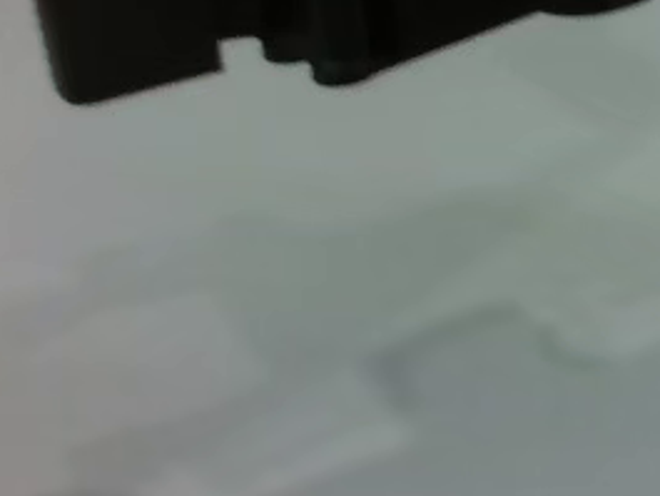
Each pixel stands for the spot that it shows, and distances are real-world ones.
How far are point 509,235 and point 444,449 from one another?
97 mm

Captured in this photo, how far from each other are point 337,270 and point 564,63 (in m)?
0.15

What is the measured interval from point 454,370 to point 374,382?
2.1cm

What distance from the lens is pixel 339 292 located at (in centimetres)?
41.1

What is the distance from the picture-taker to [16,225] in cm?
44.2

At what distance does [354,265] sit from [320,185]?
0.149 ft

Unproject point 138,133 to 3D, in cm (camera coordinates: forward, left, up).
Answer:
(48.7, 6.0, 3.6)

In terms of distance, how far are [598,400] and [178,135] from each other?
0.18 metres

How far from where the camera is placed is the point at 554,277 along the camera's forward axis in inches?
16.32

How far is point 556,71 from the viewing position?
52.4 cm

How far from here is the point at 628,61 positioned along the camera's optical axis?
1.741 feet

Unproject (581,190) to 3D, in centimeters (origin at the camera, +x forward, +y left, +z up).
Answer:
(45.4, -7.6, 1.7)

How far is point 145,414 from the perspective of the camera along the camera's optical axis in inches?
14.51

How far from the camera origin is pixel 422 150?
476 mm

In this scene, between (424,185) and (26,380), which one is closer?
(26,380)

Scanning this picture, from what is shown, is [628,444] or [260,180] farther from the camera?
[260,180]

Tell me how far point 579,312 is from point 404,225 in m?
0.06

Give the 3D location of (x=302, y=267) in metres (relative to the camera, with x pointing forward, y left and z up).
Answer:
(0.421, 0.007, -0.005)

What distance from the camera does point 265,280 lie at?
1.366 feet

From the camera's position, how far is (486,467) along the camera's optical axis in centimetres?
34.9
